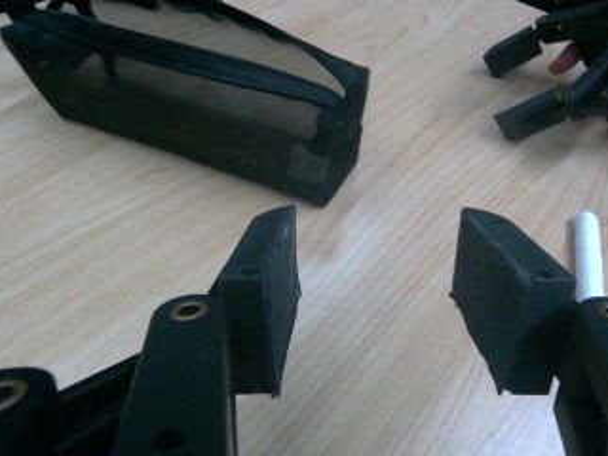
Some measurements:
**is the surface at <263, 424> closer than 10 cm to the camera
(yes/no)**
No.

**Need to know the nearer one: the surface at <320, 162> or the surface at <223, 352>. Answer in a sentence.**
The nearer one is the surface at <223, 352>.

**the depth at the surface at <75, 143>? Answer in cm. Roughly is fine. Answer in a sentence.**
The surface at <75, 143> sits about 28 cm away.

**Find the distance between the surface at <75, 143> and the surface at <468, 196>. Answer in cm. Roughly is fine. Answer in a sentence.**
The distance is about 25 cm.

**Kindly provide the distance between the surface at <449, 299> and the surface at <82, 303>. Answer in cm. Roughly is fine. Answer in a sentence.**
My estimate is 18 cm.

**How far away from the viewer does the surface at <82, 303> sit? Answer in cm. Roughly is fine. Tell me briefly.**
Around 21 cm.

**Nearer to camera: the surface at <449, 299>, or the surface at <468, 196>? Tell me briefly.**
Looks like the surface at <449, 299>.

